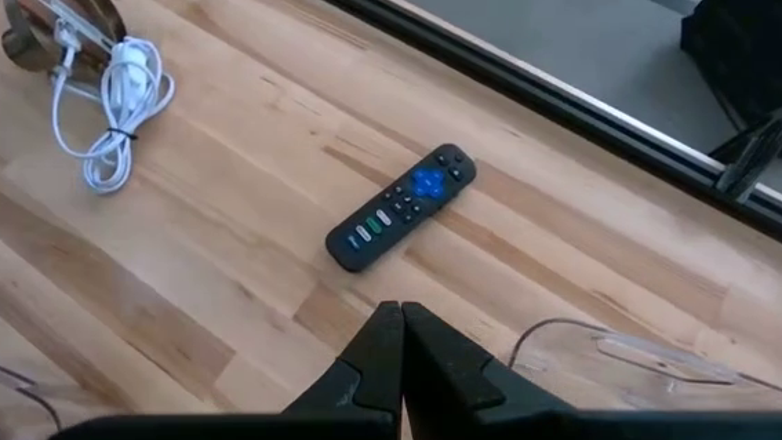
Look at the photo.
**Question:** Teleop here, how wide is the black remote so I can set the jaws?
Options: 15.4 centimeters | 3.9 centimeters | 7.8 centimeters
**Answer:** 3.9 centimeters

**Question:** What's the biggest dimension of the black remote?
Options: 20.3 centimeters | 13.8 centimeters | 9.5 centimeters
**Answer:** 13.8 centimeters

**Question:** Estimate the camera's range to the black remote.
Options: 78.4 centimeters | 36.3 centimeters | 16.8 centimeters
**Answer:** 36.3 centimeters

